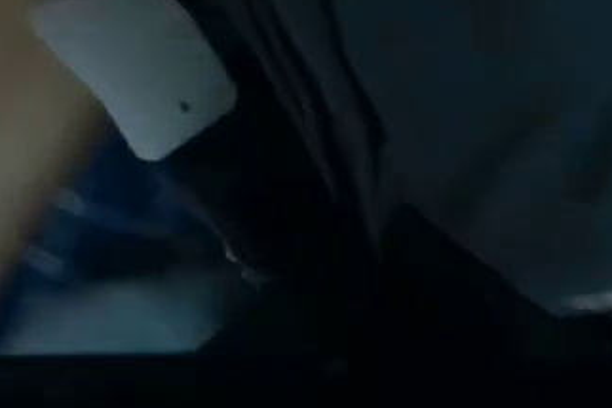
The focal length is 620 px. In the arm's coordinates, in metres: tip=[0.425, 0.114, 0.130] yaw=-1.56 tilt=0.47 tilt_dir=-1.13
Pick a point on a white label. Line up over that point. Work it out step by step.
White label: at (137, 63)
Going straight down, the gripper lands at: (239, 150)
Offset right in the picture ≈ -0.027 m
Offset up in the picture ≈ 0.026 m
Picture right, in the arm's axes = (cos(yaw), sin(yaw)) = (cos(-1.56), sin(-1.56)) = (0.011, -1.000)
Picture up, in the arm's axes = (-sin(yaw), cos(yaw)) = (1.000, 0.011)
Move = offset right × picture right + offset up × picture up = -0.027 × (0.011, -1.000) + 0.026 × (1.000, 0.011) = (0.026, 0.027) m
New position = tip + move = (0.425, 0.114) + (0.026, 0.027) = (0.451, 0.141) m
Length of the move = √(0.026² + 0.027²) = 0.037 m
Lined up already (within 0.02 m)? 0.037 ≥ 0.02, so no
